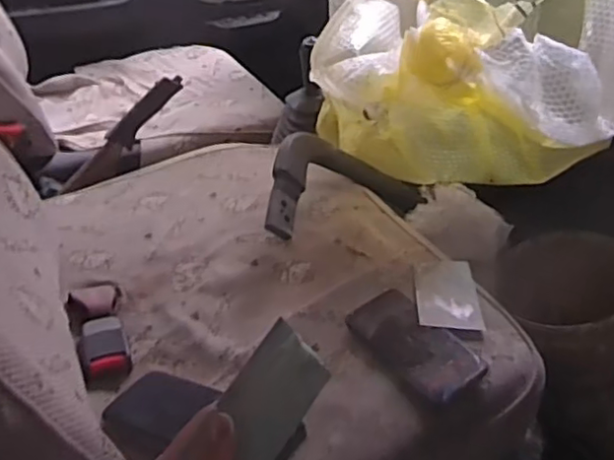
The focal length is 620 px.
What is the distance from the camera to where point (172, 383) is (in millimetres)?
690

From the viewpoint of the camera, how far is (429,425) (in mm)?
596

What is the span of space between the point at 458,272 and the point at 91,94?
101.8 cm

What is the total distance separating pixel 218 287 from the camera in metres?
0.833

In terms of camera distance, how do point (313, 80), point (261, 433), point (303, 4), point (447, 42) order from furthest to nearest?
point (303, 4)
point (313, 80)
point (447, 42)
point (261, 433)

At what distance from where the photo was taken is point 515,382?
643 millimetres

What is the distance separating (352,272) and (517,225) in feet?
1.513

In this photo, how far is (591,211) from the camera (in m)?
0.997

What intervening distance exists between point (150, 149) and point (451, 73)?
2.117 ft

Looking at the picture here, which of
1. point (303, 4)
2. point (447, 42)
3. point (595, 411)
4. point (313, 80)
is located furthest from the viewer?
point (303, 4)

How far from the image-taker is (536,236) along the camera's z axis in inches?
42.89

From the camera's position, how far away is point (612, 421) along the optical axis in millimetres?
971

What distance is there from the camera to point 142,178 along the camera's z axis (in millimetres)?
1058

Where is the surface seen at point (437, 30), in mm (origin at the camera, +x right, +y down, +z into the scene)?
(155, -238, 713)

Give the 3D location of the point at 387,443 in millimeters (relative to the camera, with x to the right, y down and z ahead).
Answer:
(78, 201, 590)

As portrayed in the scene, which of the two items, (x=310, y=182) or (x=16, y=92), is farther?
(x=16, y=92)

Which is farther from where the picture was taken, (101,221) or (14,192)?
(101,221)

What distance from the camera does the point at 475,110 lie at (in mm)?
882

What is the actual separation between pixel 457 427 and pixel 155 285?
441 mm

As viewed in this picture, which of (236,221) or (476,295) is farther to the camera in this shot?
(236,221)

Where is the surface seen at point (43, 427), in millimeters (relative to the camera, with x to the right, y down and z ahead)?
(-140, 107, 375)

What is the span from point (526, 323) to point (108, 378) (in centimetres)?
58.6

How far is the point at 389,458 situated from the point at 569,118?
50.1 cm
